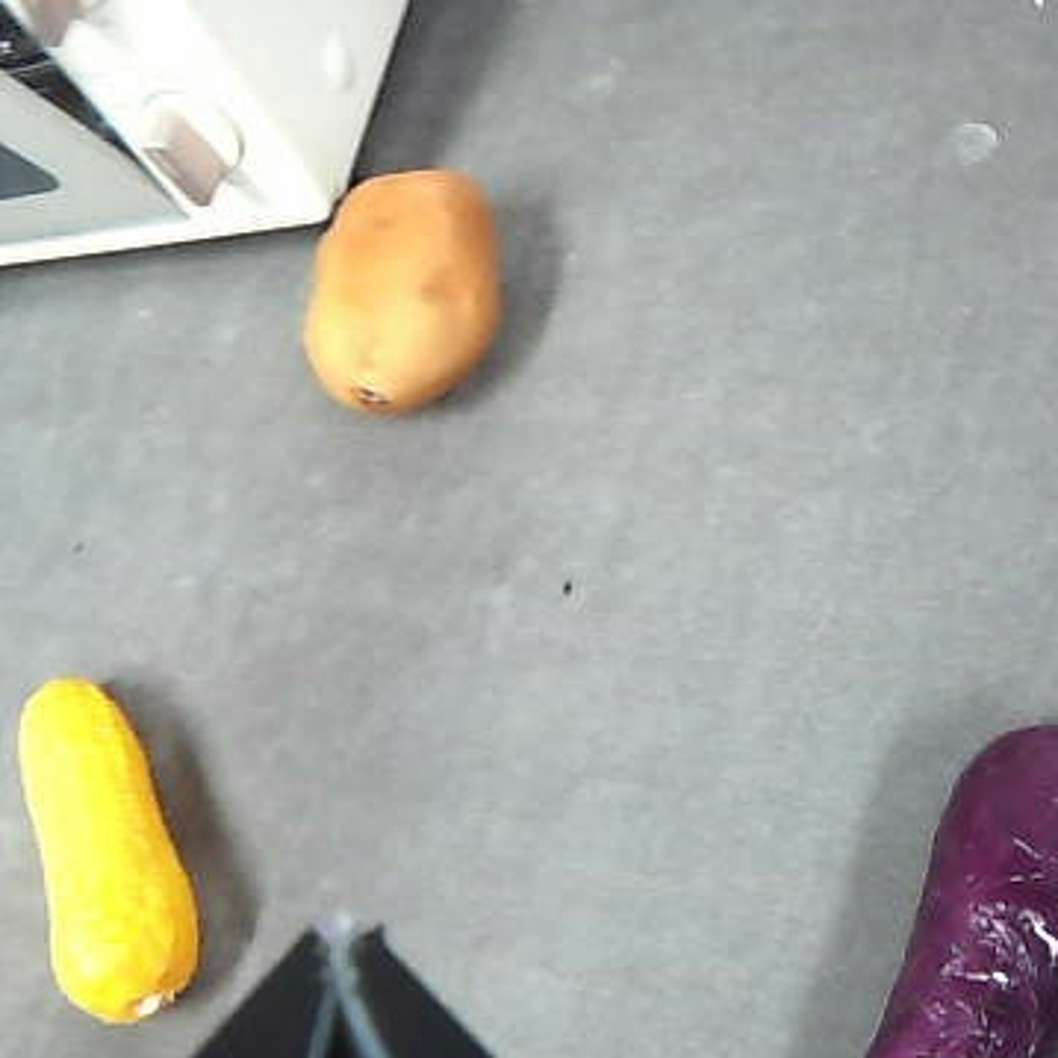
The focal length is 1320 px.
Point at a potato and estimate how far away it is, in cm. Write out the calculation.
Pixel: (402, 287)
Edge pixels: (402, 172), (402, 411)
Span in pixels = 411 - 172 = 239 px
Actual span ≈ 7.9 cm
Depth = focal length * actual span / span in pixels = 1320 * 7.9 / 239 = 43.6 cm
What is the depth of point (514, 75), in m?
0.518
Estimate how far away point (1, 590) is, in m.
0.546
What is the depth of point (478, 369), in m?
0.470
